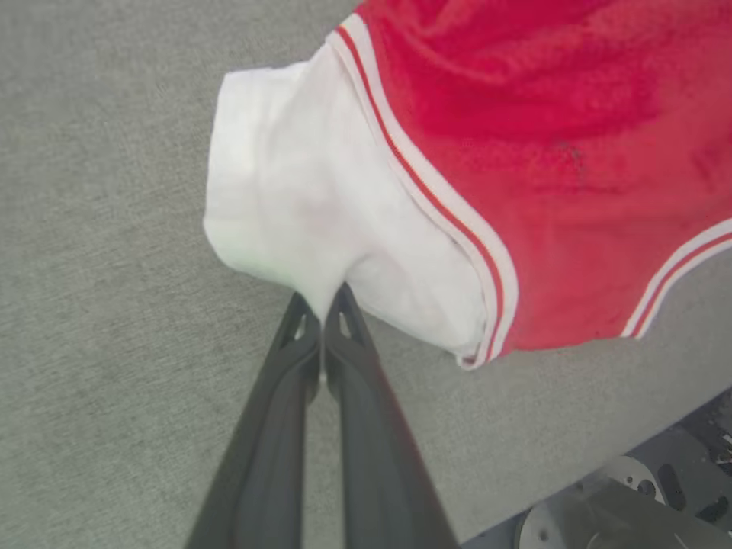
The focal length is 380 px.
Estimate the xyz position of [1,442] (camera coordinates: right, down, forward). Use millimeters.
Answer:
(-147, 69, 135)

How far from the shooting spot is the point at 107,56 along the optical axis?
0.148 m

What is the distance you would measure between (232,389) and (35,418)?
0.079m

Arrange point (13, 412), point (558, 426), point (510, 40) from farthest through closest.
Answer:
point (558, 426) > point (510, 40) > point (13, 412)

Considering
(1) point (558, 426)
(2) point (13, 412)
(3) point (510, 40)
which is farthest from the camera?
(1) point (558, 426)

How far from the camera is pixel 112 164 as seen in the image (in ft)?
0.479

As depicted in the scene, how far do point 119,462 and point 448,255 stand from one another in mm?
161

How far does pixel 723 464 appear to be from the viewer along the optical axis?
50.4 centimetres

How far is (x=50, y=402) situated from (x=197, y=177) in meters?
0.110

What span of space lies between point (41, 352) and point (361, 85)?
0.171 meters

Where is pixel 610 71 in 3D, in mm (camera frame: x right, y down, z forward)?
(120, -100, 185)

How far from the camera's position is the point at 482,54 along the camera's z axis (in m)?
0.166

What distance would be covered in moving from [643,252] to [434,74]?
0.444 feet

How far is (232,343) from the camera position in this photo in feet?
0.509

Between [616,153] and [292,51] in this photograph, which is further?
[616,153]

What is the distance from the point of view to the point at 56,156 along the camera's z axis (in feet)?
0.466

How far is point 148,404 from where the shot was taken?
0.486 feet

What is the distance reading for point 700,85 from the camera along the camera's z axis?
19.9 cm

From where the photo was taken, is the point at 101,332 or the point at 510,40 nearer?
the point at 101,332

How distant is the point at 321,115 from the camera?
15.0 cm

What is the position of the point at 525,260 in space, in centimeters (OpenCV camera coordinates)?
(6.9, -0.6, 16.7)

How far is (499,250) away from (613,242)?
6.7 centimetres
